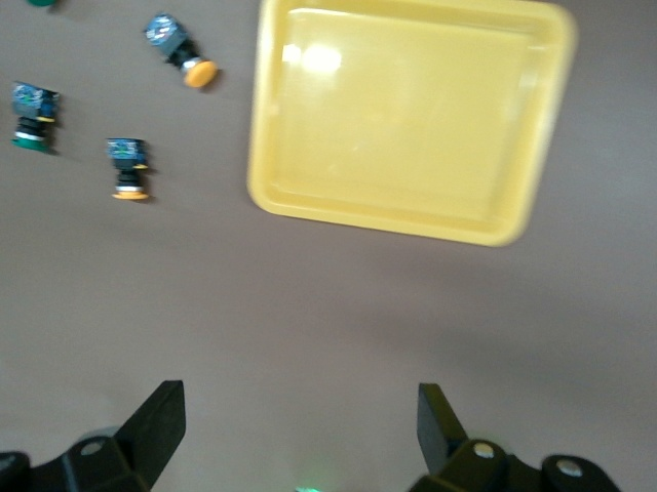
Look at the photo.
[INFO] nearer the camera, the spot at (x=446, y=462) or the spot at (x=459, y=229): spot at (x=446, y=462)
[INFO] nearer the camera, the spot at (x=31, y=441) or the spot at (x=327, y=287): spot at (x=327, y=287)
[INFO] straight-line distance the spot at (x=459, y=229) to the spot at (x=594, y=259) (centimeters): 18.3
